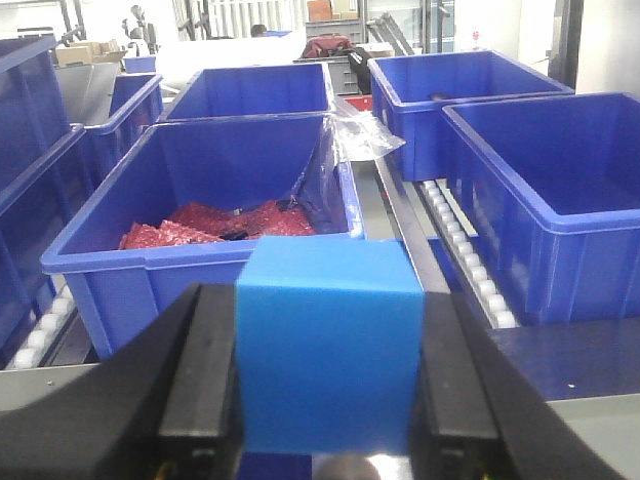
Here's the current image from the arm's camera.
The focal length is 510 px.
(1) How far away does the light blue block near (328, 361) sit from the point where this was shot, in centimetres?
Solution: approximately 9.6 centimetres
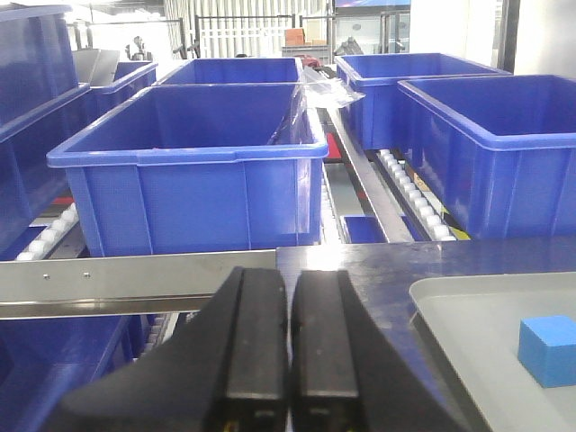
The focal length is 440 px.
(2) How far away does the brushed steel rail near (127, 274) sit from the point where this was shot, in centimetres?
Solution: approximately 61.0 centimetres
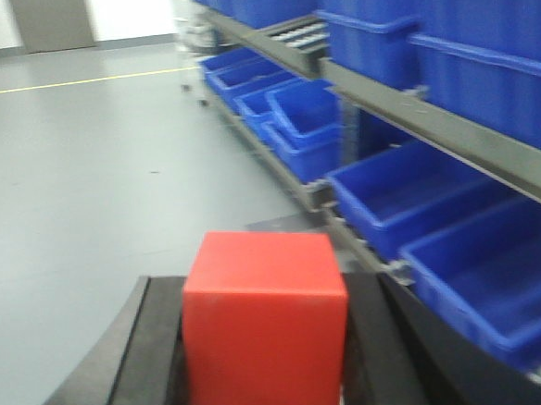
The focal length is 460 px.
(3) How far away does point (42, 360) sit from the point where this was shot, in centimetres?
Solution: approximately 138.4 centimetres
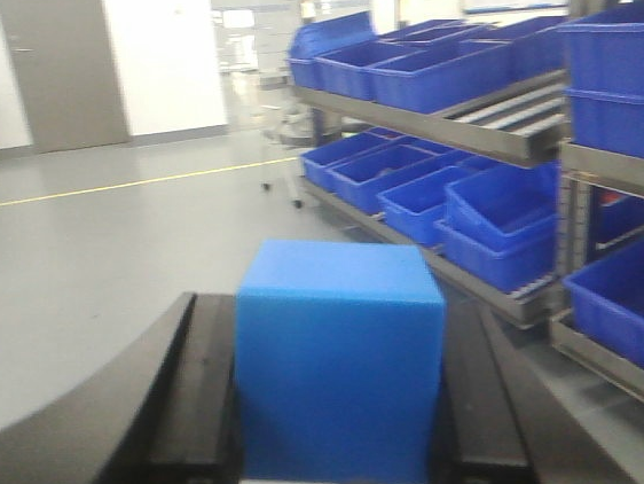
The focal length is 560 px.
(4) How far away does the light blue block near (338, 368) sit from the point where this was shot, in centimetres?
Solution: approximately 9.4 centimetres
